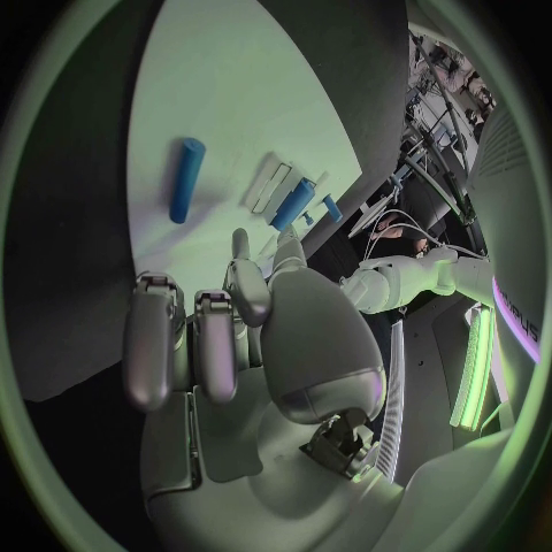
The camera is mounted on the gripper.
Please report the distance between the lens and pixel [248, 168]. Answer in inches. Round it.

I'd say 5 in.

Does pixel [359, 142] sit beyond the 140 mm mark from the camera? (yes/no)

Yes.

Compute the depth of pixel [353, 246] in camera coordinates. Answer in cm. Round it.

Close to 210 cm.

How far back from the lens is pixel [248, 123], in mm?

It's about 92 mm away.

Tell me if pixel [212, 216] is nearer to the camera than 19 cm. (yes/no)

Yes.

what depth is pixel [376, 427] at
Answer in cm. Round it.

It's about 125 cm away.

